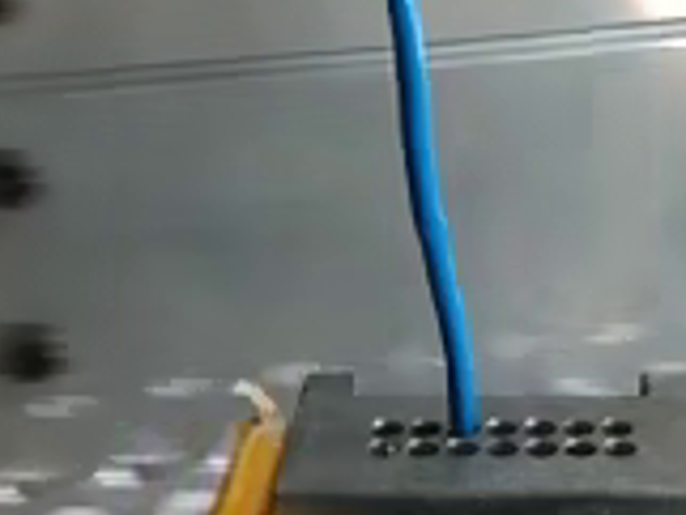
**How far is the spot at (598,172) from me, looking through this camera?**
8.9 in

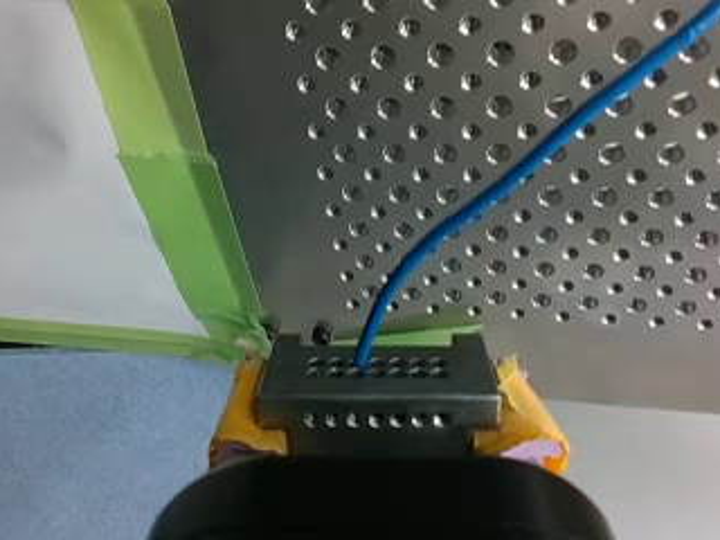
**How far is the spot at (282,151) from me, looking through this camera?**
11.2 in

